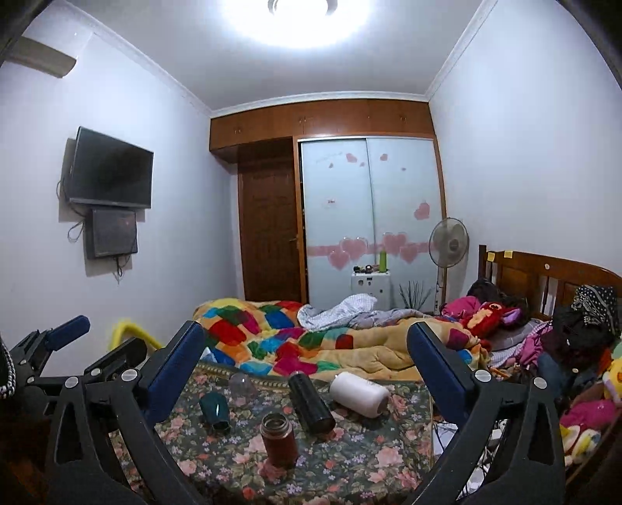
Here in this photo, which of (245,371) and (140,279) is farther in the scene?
(140,279)

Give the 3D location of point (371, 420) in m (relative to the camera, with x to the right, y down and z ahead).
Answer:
(0.157, 0.375, 0.444)

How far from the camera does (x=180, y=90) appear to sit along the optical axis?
1667 millimetres

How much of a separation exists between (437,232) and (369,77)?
1.614m

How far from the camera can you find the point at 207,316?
1.108 meters

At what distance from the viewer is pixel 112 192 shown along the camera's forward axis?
106.6 cm

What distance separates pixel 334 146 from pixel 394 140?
2.100 ft

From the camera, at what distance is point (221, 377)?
0.757 meters

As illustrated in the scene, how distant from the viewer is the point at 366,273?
206.2cm

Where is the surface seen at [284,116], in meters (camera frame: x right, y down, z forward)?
(-0.199, -1.521, 2.283)

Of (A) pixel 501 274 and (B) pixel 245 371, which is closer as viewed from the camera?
(B) pixel 245 371

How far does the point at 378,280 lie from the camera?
6.530ft

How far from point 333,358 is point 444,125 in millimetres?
2301

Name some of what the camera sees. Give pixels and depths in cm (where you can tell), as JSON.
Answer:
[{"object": "clear glass", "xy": [242, 384]}, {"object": "dark teal cup", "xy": [214, 411], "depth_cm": 43.7}, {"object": "red-brown flask", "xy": [278, 439], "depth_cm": 31.9}, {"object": "black flask", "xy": [311, 402], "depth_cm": 46.9}, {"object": "wooden headboard", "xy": [544, 279]}, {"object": "white cup", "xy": [360, 394], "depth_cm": 46.1}]

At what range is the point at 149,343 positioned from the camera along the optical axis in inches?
53.70

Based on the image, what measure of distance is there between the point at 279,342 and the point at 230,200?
2.452 metres

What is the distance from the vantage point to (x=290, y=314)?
132.4 cm
